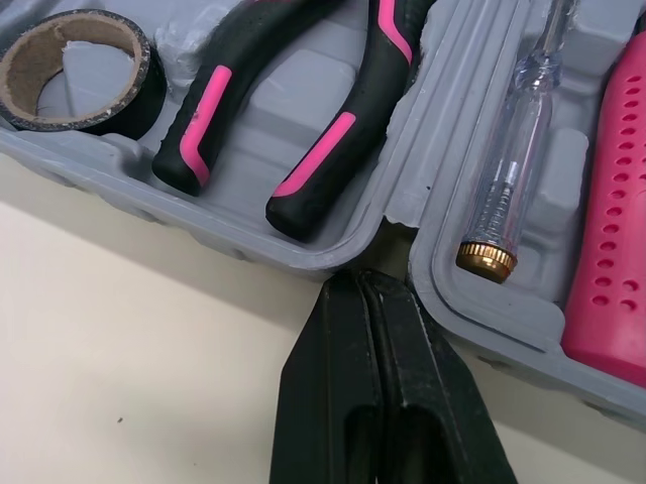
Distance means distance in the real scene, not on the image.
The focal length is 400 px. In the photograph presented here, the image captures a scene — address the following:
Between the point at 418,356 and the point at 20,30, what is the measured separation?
0.449ft

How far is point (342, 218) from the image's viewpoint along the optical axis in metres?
0.101

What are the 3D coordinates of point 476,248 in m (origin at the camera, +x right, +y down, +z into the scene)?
(0.031, 0.001, 0.083)

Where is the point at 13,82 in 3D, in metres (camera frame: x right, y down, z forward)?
(-0.082, -0.042, 0.103)

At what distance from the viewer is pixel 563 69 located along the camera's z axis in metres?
0.112

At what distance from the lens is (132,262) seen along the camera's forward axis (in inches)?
3.93

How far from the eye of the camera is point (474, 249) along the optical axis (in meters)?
0.083

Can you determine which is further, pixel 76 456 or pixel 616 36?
pixel 616 36

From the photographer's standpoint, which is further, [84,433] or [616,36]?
[616,36]

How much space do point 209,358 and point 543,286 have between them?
3.23 inches

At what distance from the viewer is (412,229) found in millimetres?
80

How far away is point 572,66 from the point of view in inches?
4.45

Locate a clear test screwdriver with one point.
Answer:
(511, 171)

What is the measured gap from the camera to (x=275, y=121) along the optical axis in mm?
108

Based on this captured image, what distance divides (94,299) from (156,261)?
0.69 inches

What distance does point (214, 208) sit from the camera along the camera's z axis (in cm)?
10.2

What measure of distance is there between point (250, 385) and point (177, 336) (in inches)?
0.85
